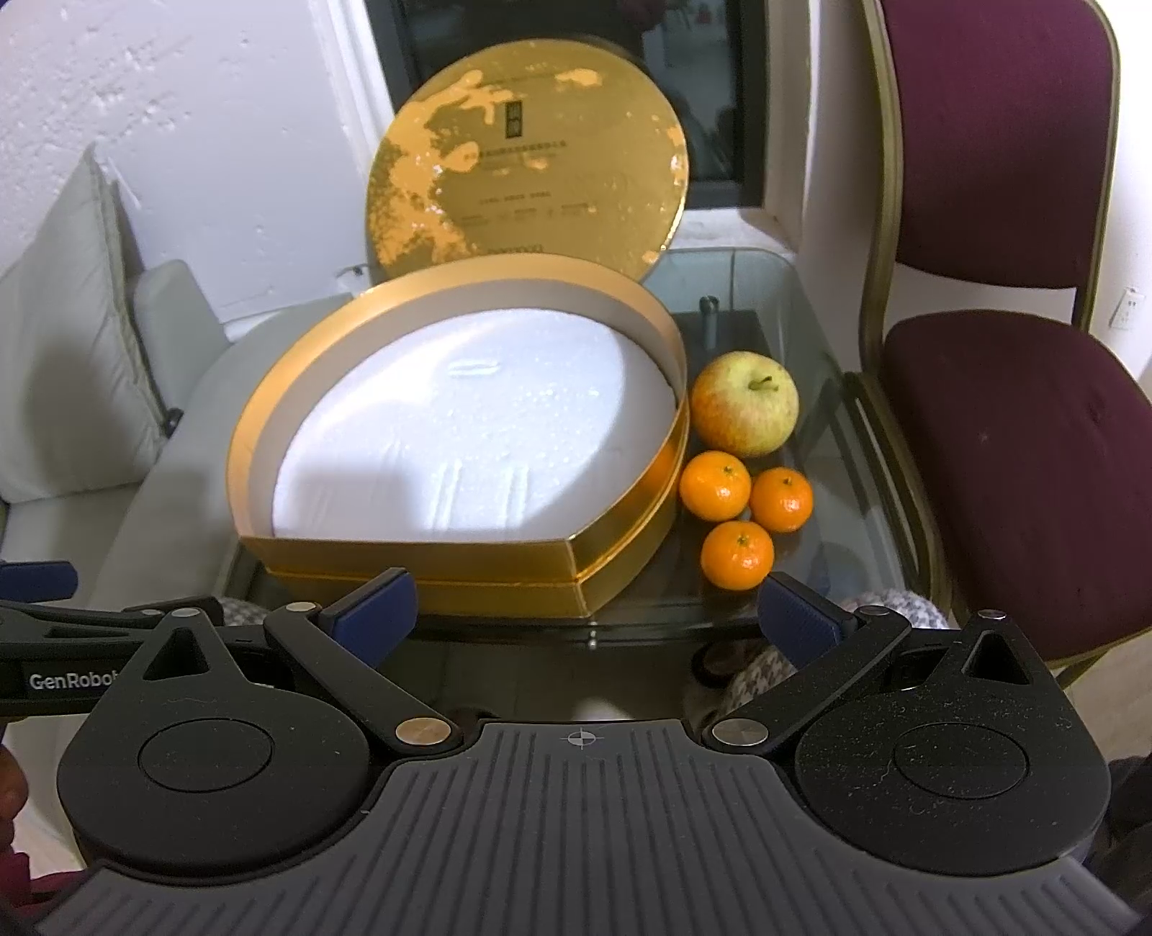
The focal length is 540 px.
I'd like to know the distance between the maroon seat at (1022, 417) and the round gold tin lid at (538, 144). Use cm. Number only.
55.4

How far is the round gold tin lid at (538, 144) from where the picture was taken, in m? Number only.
0.490

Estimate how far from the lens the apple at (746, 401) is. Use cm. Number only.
35.4

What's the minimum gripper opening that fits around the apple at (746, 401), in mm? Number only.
78

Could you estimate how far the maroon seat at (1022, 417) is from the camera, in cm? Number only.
38.4

